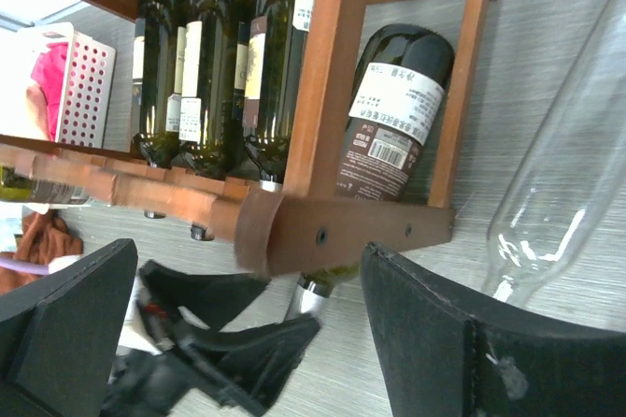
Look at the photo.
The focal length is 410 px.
> After mirroring the image top-to-bottom, on which side of the gripper, left or right, would the green wine bottle at (x=163, y=0) sit?
A: right B: left
B
> Annotating this image, I draw a line starting at the gripper and ending at the green wine bottle at (x=163, y=0). Does it head left or right?
A: right B: left
B
